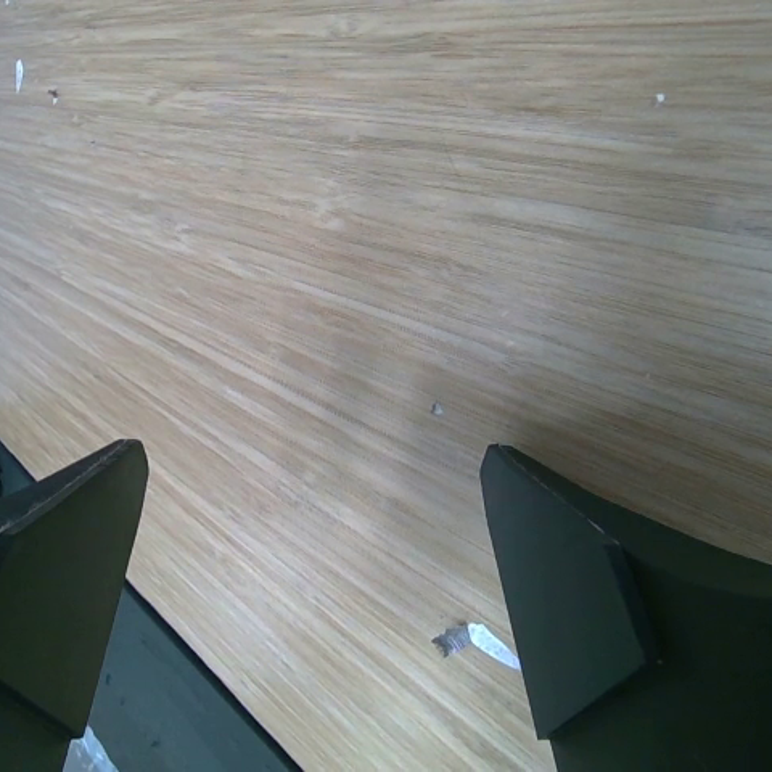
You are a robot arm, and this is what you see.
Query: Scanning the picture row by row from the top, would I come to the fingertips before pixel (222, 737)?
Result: yes
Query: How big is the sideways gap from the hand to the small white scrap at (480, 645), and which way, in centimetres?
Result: 4.4 cm right
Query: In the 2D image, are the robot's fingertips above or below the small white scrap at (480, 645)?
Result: above
